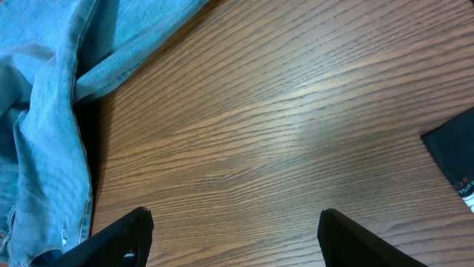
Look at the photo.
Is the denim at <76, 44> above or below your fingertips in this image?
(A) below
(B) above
B
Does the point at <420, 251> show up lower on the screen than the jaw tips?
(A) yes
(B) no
A
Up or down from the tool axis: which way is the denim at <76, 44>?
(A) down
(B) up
B
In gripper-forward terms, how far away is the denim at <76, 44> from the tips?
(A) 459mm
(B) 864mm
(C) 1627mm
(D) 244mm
D
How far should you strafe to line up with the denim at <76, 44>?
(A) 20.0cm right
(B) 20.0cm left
B
